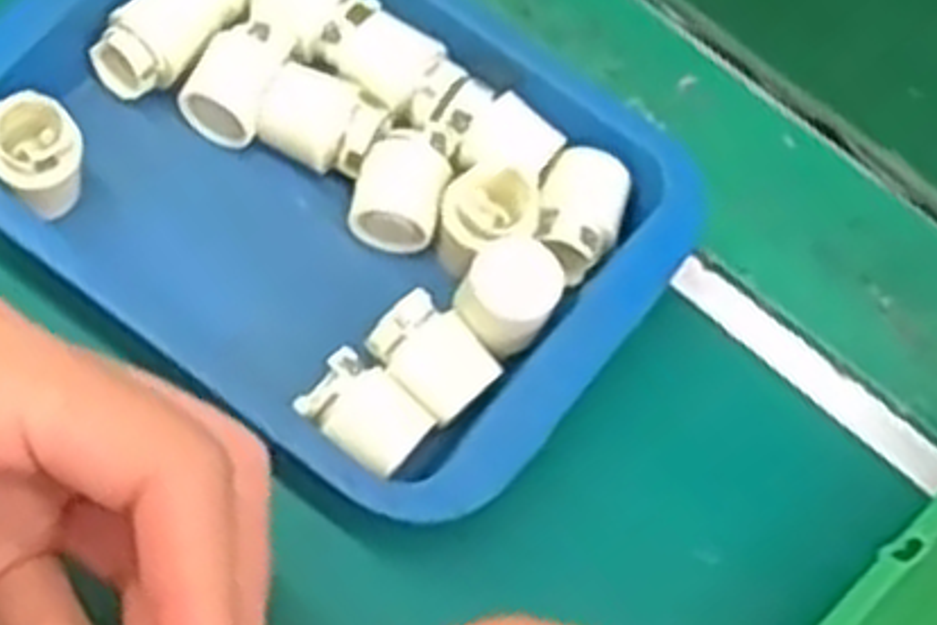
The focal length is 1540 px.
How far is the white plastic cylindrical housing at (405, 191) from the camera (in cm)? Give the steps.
Opposite edges: (417, 131), (381, 252)
Real span ≈ 2.9 cm
Span in pixels = sqrt((417 - 381)^2 + (252 - 131)^2) = 126 px
Distance = focal length * real span / span in pixels = 1540 * 2.9 / 126 = 35.4 cm
